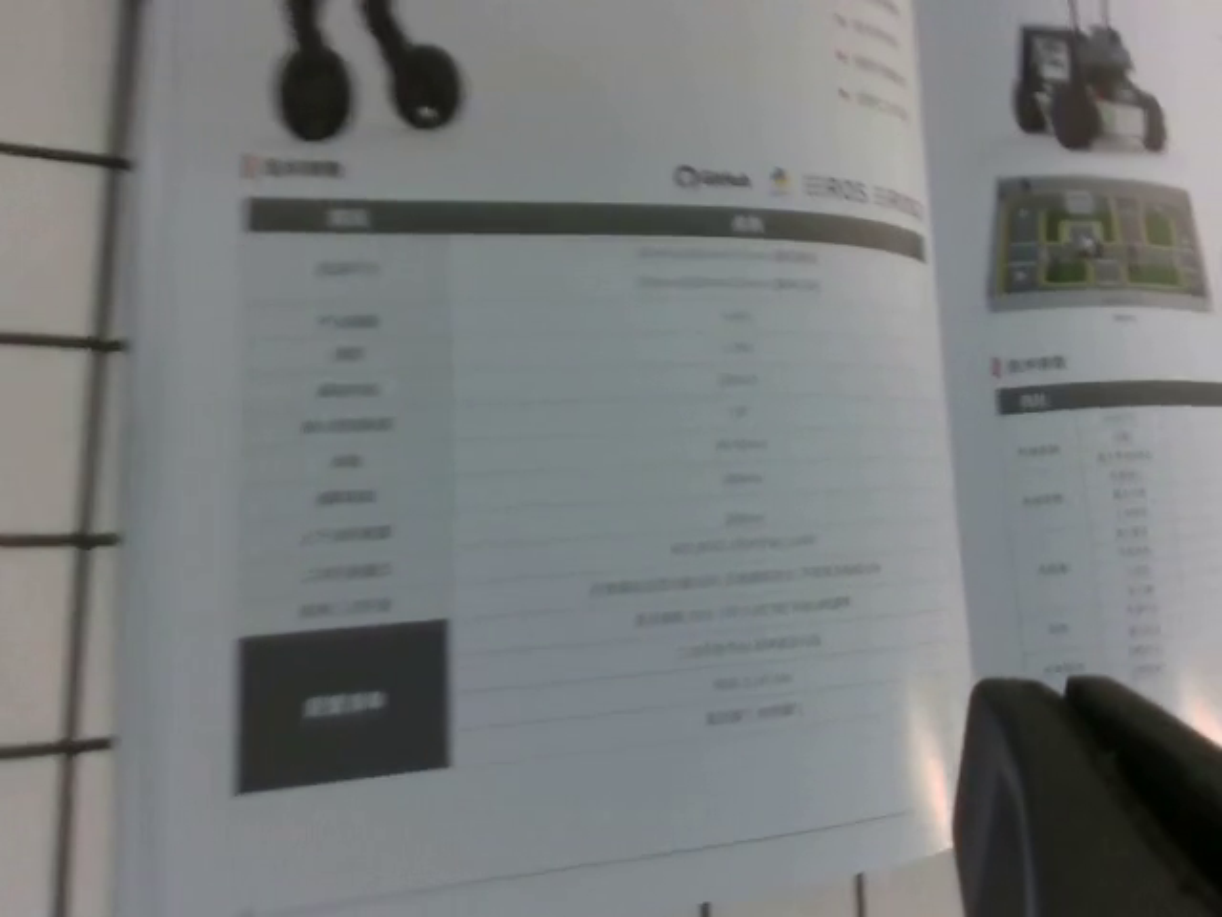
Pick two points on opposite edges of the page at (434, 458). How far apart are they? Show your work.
Actual span: about 21.0 cm
Opposite edges: (136, 458), (948, 458)
Span in the image = 948 - 136 = 812 px
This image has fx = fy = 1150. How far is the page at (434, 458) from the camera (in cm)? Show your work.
Depth = focal length * actual span / span in the image = 1150 * 21.0 / 812 = 29.7 cm
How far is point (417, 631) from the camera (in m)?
0.259
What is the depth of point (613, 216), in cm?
29.0
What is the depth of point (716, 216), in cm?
30.0
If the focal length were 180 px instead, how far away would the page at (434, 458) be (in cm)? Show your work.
Depth = focal length * actual span / span in the image = 180 * 21.0 / 812 = 4.7 cm
